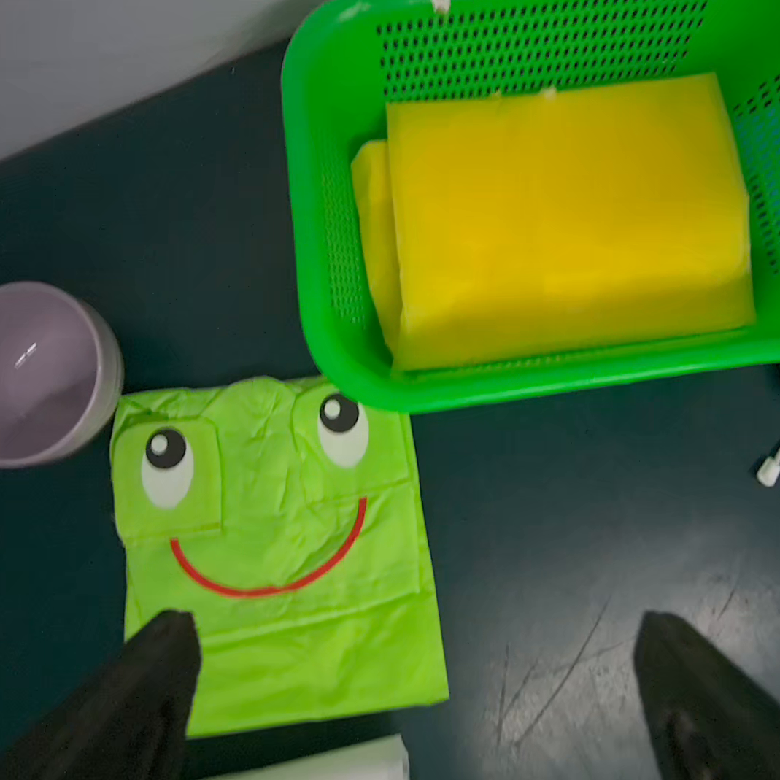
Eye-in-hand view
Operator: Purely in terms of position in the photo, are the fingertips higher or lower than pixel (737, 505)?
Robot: lower
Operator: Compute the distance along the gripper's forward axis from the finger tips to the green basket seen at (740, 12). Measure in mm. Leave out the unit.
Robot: 334
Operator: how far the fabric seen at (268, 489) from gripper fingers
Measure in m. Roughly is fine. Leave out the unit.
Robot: 0.29
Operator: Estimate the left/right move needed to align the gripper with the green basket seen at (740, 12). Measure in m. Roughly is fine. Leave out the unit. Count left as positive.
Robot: -0.22
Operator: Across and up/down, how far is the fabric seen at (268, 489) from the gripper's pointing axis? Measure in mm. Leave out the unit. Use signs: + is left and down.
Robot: (111, 147)
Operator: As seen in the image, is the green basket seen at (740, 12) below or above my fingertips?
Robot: above
